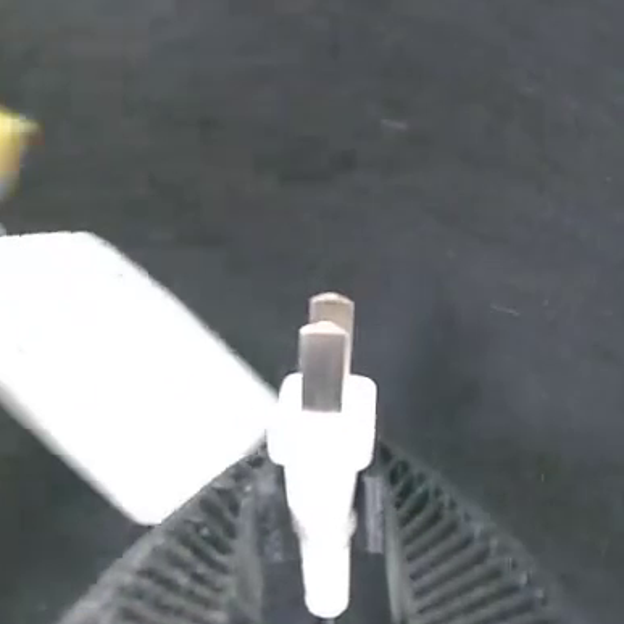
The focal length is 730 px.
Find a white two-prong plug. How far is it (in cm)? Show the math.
Position in the image: (324, 424)
Edge pixels: (268, 445), (368, 462)
Apparent size = sqrt((368 - 268)^2 + (462 - 445)^2) = 101 px
True size ≈ 1.6 cm
Depth = focal length * true size / apparent size = 730 * 1.6 / 101 = 11.6 cm
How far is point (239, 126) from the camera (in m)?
0.143
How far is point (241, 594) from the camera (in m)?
0.091
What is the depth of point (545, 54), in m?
0.148
